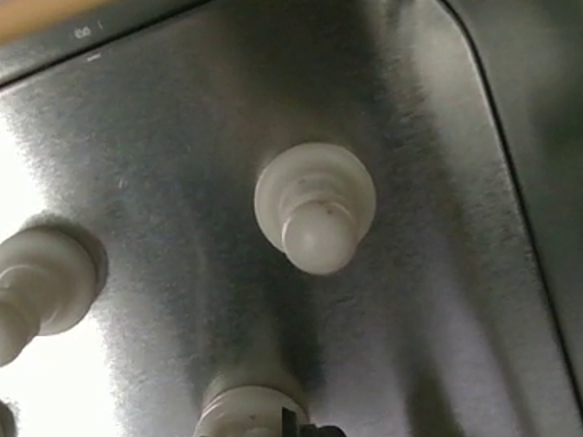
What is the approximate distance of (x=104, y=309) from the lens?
0.10 meters

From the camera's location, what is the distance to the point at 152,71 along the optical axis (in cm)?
9.2

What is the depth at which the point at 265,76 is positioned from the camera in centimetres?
9.2

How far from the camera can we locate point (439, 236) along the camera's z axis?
99mm

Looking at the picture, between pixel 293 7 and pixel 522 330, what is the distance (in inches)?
2.25

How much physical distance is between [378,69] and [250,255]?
0.03m

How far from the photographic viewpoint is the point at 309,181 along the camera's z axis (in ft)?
0.29

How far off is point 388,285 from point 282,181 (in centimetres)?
2.4

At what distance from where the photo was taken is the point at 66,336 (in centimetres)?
10.1

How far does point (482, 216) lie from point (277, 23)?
3.9 cm

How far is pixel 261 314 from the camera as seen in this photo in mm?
101

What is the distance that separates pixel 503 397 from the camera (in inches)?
4.18

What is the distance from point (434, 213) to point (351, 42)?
2.6 cm

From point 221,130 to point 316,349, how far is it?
35 mm

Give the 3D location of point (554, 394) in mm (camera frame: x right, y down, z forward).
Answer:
(40, 27, 106)

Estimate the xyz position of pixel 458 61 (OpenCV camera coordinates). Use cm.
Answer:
(2.2, -2.1, 9.3)

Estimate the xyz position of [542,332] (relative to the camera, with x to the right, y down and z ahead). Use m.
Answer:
(0.037, 0.017, 0.104)

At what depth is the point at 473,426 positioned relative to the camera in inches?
4.23
